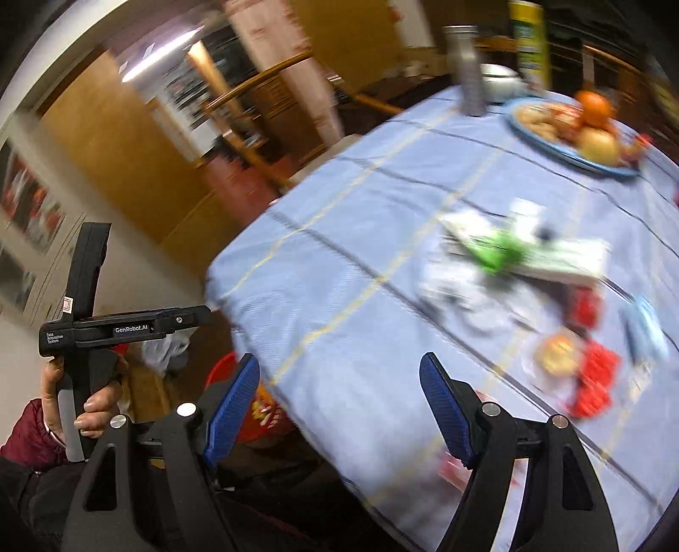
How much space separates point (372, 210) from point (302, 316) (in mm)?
172

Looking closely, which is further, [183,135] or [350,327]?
[183,135]

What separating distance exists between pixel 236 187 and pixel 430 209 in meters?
3.12

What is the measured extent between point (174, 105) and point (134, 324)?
515.6 centimetres

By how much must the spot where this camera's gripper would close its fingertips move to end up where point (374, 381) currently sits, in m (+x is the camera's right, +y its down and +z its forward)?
(0.029, 0.047, 0.097)

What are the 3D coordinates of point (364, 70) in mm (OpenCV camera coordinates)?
(191, -1791, 1577)

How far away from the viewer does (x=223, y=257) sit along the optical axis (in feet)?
1.29

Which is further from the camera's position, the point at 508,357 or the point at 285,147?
the point at 285,147

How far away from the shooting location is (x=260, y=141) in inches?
112.46

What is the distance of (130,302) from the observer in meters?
1.07

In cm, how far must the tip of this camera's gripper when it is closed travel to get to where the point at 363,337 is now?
12.7

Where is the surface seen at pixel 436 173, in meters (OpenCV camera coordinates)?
(0.141, -0.173, 0.344)

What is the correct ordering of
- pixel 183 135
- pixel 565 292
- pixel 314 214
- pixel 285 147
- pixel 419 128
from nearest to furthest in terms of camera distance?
pixel 565 292, pixel 314 214, pixel 419 128, pixel 285 147, pixel 183 135

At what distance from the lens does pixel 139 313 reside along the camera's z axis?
0.15 m

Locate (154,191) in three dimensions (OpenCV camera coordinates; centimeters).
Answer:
(-111.9, -58.7, 118.5)

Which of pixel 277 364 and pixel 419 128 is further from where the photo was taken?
pixel 419 128

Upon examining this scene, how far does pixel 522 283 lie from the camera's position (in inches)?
8.68

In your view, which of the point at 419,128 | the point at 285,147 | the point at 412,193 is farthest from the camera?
the point at 285,147

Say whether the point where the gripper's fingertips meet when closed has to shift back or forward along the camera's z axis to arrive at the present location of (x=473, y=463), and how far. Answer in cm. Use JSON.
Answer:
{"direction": "back", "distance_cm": 7.2}

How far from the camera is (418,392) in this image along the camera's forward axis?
208 mm

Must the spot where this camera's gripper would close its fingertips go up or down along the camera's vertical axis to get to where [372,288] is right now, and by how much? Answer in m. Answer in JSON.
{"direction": "up", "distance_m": 0.038}

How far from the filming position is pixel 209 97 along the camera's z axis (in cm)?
327.0

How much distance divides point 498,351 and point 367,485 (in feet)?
0.54

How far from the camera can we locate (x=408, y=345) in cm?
23.5

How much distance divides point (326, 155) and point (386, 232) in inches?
33.99

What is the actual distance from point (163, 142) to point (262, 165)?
93.2cm

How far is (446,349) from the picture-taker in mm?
220
